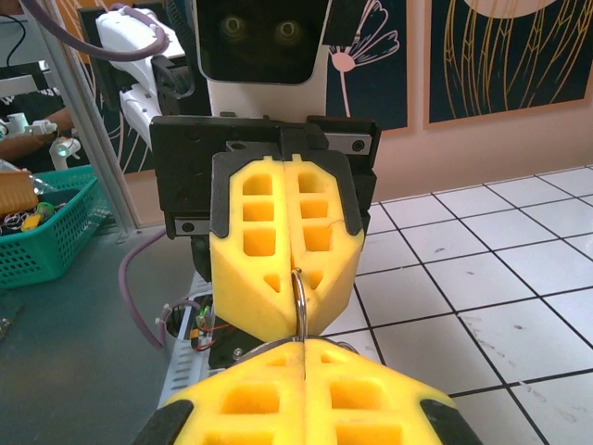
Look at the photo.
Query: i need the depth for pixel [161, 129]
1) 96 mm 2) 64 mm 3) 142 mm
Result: 3
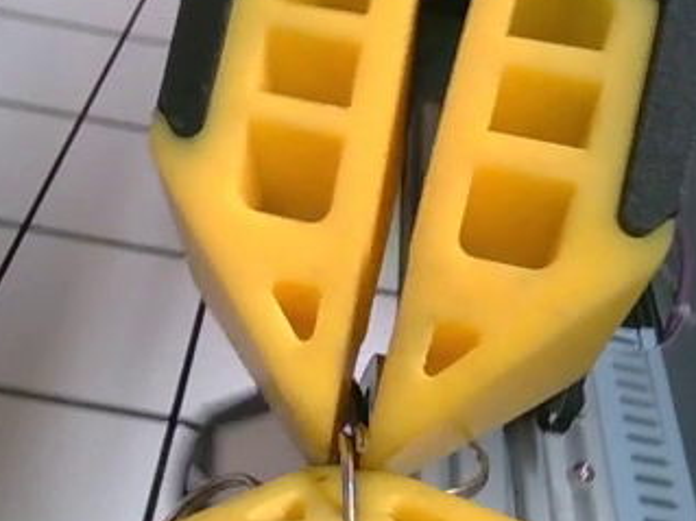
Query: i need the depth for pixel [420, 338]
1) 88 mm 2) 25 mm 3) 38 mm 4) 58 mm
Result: 1
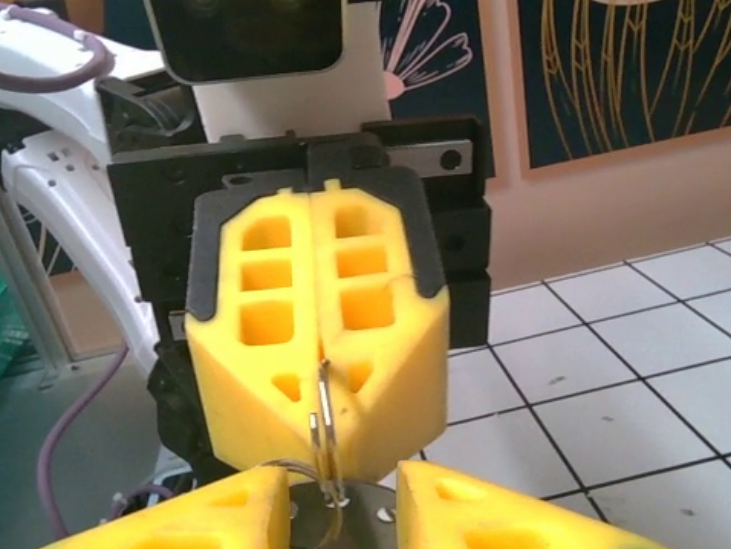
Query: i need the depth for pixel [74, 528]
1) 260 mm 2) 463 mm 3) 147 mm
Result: 2
